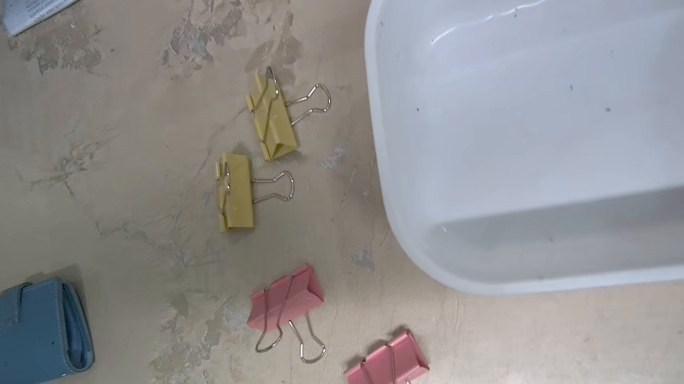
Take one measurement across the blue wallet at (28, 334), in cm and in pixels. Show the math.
Actual span ≈ 7.8 cm
Opposite edges: (16, 286), (41, 383)
Apparent span = √((41 - 16)² + (383 - 286)²) = 100 px
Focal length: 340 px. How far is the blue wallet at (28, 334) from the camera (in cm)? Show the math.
Distance from the camera = focal length × actual span / apparent span = 340 × 7.8 / 100 = 26.5 cm
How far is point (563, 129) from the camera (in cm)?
20.0
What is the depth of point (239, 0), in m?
0.255
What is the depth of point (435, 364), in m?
0.221
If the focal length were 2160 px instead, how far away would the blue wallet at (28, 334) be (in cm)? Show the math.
Distance from the camera = focal length × actual span / apparent span = 2160 × 7.8 / 100 = 168.5 cm
